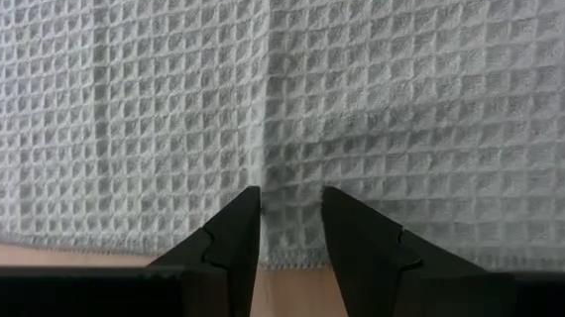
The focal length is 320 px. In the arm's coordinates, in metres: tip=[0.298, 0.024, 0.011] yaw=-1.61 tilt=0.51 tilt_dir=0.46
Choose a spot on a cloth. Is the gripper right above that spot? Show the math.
Cloth: at (155, 89)
Where the gripper would land: (295, 206)
Gap right in the picture ≈ -0.053 m
Gap up in the picture ≈ 0.045 m
Picture right, in the arm's axes = (cos(yaw), sin(yaw)) = (cos(-1.61), sin(-1.61)) = (-0.039, -0.999)
Picture up, in the arm's axes = (-sin(yaw), cos(yaw)) = (0.999, -0.039)
Move = gap right × picture right + gap up × picture up = -0.053 × (-0.039, -0.999) + 0.045 × (0.999, -0.039) = (0.047, 0.051) m
Goal = tip + move = (0.298, 0.024) + (0.047, 0.051) = (0.345, 0.075) m
Length of the move = √(0.047² + 0.051²) = 0.069 m
Lined up (within 0.02 m)? 0.069 ≥ 0.02, so no
